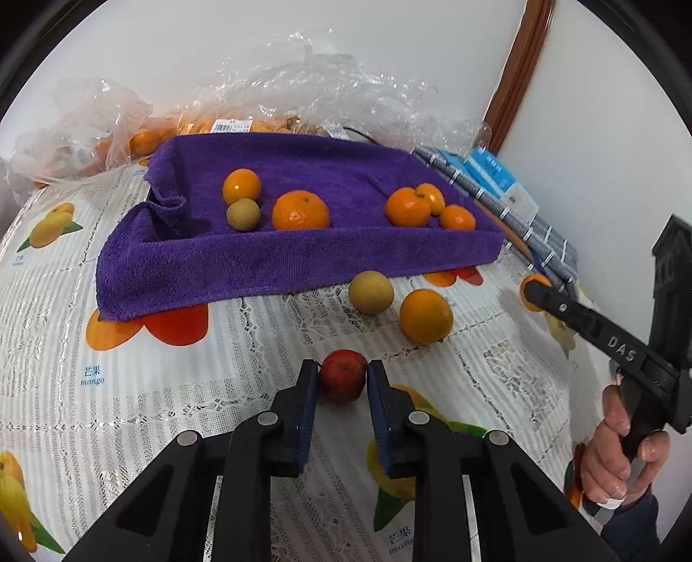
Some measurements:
**Out of the point at x=369, y=369 and the point at x=240, y=450, which is closer in? Format: JSON**
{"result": "point at x=240, y=450"}

**From the camera's point of view, which is nearer: the small dark-red apple seen at x=343, y=375 or the point at x=536, y=279? Format: JSON**
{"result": "small dark-red apple seen at x=343, y=375"}

**At what distance from the camera does the point at x=478, y=321 appear? Use inches. Roughly is fine. Format: JSON**
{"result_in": 8}

**Range to the point at x=476, y=193? Use inches. Roughly is fine. Format: JSON**
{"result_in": 12}

**Which sits closer to the camera, the point at x=306, y=429 or the point at x=532, y=209, in this frame? Format: JSON**
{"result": "point at x=306, y=429"}

